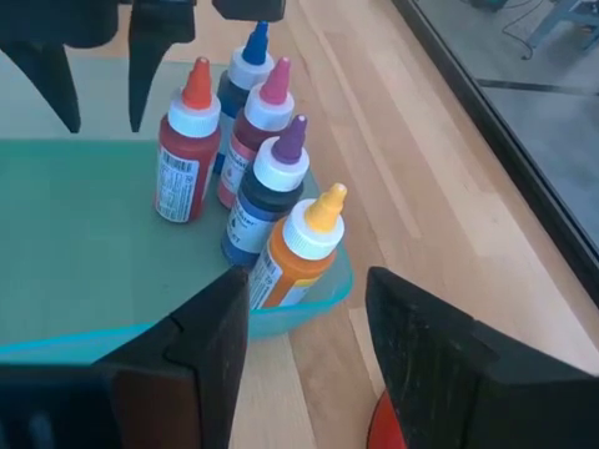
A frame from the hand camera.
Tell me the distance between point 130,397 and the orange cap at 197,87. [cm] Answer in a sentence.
In the real scene, point 130,397 and the orange cap at 197,87 are separated by 19.2 cm, point to point.

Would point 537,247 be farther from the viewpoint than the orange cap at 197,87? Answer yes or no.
yes

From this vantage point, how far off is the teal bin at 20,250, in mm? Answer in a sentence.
Seen from the camera, the teal bin at 20,250 lies at a depth of 232 mm.

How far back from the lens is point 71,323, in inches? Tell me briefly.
Looking through the camera, point 71,323 is about 8.7 in away.

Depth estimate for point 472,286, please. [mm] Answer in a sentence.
In this image, the depth of point 472,286 is roughly 340 mm.

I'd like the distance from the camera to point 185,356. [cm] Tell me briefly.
The range from the camera to point 185,356 is 5.9 cm.

